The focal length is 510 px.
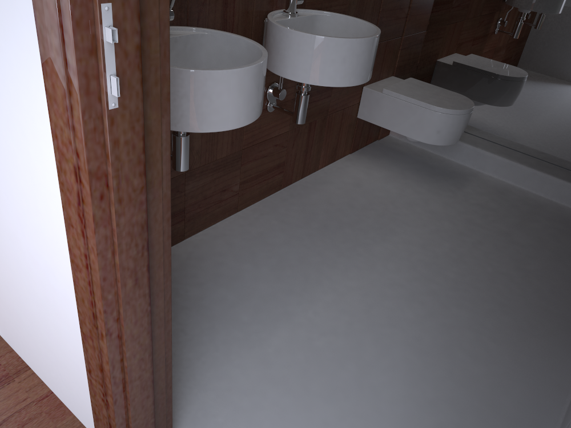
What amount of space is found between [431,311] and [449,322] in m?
0.07

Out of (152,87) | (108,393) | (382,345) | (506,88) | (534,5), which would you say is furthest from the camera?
(506,88)

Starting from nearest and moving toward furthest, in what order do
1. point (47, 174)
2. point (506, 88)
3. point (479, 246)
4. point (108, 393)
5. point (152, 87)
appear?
1. point (152, 87)
2. point (47, 174)
3. point (108, 393)
4. point (479, 246)
5. point (506, 88)

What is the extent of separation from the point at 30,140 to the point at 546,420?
1604mm

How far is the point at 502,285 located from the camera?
6.85 feet

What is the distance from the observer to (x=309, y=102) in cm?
238

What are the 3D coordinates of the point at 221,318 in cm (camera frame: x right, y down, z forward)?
(-22, 36, 174)

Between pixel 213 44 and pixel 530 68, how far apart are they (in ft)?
6.43

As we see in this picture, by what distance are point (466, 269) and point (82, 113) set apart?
72.5 inches

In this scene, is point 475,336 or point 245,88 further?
point 475,336

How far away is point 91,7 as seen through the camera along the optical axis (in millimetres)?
619

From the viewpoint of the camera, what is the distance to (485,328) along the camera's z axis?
1856 millimetres

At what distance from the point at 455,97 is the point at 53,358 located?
2.25 meters

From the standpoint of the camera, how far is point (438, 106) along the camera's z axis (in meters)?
2.52

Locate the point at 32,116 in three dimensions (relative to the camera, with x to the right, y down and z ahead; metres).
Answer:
(-0.44, -0.17, 0.87)

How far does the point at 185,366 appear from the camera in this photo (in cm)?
156

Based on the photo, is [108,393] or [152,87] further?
[108,393]

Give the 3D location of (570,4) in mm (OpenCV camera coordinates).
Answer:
(1419, -1046, 2533)

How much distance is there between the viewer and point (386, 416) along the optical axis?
58.7 inches

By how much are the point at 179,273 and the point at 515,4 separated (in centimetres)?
223

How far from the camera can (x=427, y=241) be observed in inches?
90.3

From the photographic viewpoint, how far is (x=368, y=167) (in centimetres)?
284

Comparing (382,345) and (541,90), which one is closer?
(382,345)
